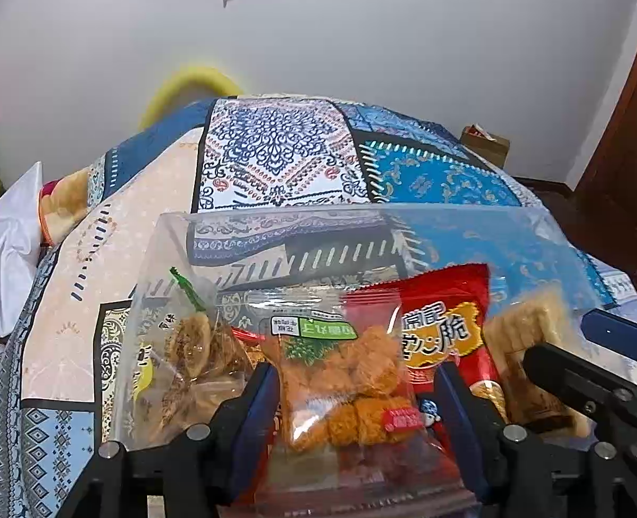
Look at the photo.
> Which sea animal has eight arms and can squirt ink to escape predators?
The octopus has eight arms and can squirt ink to escape predators.
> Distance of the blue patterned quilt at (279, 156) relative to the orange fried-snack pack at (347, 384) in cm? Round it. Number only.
25
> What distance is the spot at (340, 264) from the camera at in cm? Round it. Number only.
24
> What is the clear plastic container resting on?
A patterned patchwork cloth
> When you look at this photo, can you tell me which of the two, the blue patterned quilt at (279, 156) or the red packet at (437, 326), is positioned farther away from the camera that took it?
blue patterned quilt
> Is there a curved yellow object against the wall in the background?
Yes, a curved yellow object is visible near the wall.
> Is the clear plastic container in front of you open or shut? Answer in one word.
Open
